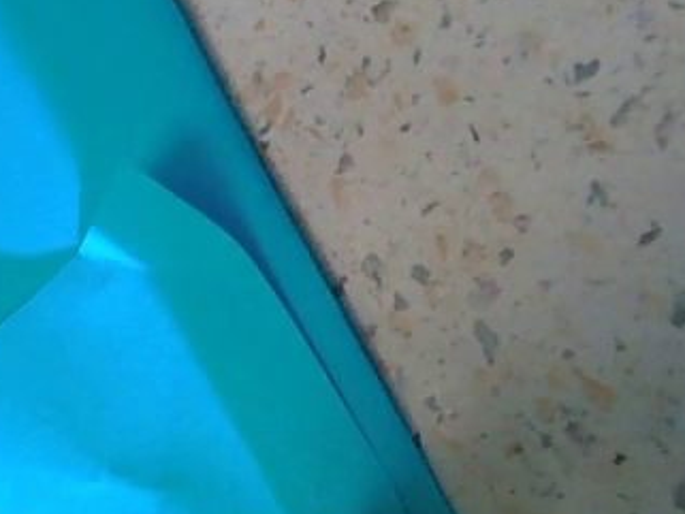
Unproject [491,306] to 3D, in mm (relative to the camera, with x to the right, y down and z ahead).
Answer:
(15, 5, 84)

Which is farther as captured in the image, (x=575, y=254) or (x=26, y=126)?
(x=26, y=126)

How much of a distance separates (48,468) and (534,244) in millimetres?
81

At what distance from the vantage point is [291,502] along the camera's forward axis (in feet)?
0.32

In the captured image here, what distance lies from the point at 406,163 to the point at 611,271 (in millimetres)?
24

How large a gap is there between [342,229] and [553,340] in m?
0.03

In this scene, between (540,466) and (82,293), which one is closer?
(540,466)

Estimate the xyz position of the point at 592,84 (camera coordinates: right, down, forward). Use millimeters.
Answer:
(23, -16, 78)

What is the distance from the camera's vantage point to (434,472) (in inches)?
3.50

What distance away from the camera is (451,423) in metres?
0.09

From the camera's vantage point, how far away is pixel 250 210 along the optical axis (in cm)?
9.8

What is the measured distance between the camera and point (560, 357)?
8.0cm

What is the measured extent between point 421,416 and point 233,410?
0.03 m

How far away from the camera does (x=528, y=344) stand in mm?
82

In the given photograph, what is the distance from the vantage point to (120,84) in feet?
0.36

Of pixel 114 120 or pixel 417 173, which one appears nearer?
pixel 417 173

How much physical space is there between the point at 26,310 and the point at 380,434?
0.06 metres

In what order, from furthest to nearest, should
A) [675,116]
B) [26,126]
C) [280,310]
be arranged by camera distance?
[26,126], [280,310], [675,116]

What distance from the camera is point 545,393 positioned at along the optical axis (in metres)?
0.08

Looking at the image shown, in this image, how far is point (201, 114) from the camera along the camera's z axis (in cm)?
10.2

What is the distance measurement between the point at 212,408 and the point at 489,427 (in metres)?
0.04

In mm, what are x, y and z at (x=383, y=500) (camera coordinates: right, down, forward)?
(4, 27, 91)

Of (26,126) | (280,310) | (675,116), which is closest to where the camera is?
(675,116)
